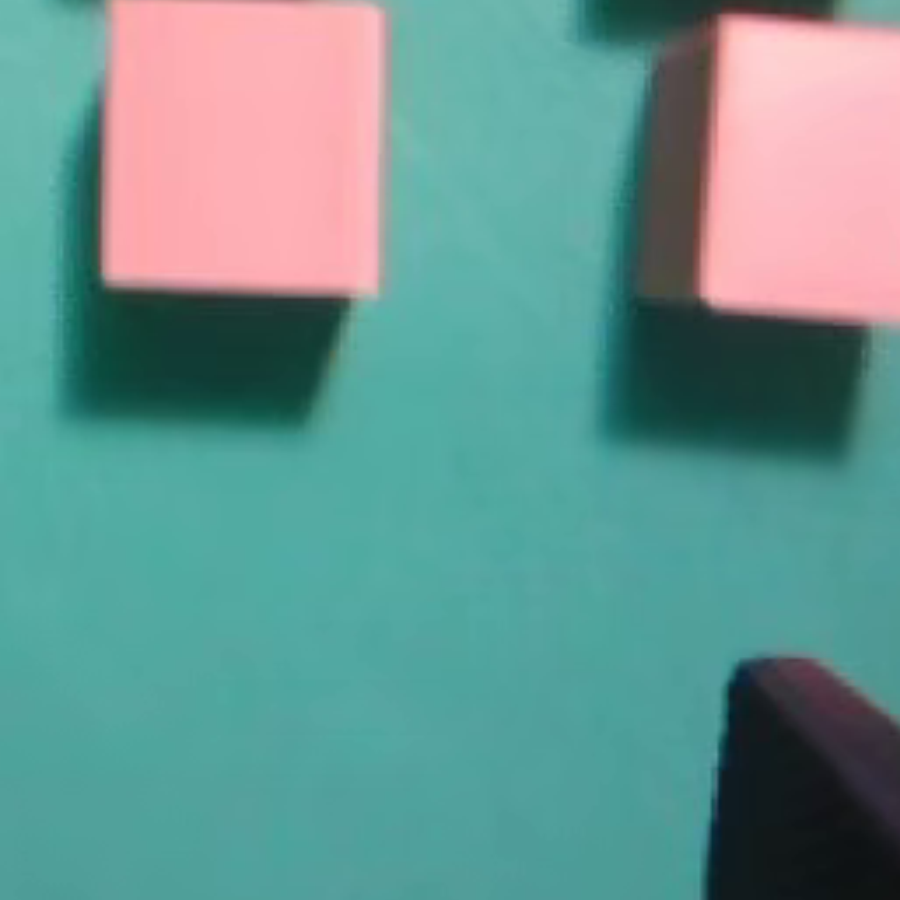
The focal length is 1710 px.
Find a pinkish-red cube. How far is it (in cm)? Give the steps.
Location: (821, 183)
Endpoints: (811, 316), (835, 26)
Apparent size = sqrt((835 - 811)^2 + (316 - 26)^2) = 291 px
Real size ≈ 3.1 cm
Depth = focal length * real size / apparent size = 1710 * 3.1 / 291 = 18.2 cm
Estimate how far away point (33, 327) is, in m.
0.21
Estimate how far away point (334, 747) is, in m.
0.21
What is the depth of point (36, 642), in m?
0.21
